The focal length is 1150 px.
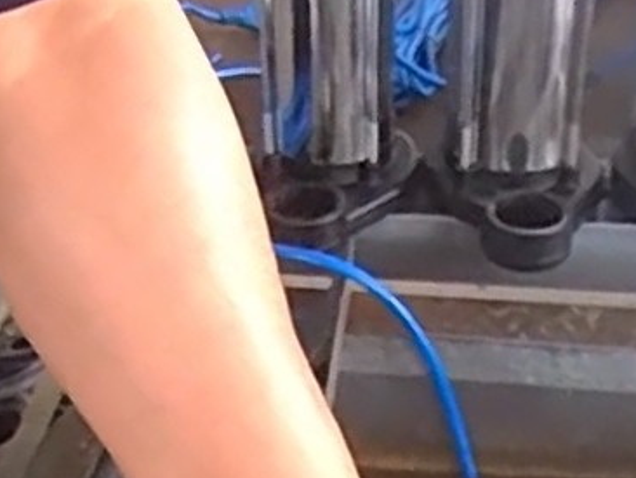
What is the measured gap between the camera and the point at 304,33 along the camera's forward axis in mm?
756

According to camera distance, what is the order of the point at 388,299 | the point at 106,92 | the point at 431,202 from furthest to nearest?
the point at 431,202
the point at 388,299
the point at 106,92

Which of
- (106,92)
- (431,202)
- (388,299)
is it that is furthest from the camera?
(431,202)

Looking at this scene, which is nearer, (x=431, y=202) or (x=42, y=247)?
(x=42, y=247)

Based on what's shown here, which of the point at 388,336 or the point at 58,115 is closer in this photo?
the point at 58,115

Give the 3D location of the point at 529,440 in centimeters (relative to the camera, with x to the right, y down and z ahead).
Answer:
(13.2, 12.7, 72.2)

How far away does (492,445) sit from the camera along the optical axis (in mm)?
730

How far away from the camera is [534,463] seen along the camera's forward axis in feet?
2.396

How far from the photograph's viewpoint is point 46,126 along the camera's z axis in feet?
1.245

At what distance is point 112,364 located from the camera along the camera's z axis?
0.394 m

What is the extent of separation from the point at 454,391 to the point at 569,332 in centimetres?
7.8

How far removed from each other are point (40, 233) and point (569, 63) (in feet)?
1.570

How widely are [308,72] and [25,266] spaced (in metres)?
0.413

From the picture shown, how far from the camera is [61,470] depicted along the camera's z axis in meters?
0.600

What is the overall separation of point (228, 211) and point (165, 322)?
48mm

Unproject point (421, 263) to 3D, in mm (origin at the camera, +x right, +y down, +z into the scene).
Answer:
(73, 17, 809)

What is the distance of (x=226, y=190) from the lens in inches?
16.09

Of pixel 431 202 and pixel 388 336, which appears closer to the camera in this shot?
pixel 388 336

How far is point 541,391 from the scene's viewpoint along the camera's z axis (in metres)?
0.702

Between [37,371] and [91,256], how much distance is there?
138.6 cm

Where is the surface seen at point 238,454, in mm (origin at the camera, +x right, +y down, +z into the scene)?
(-27, 73, 390)

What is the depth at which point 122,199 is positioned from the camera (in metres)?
0.379

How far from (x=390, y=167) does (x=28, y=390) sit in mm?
1031
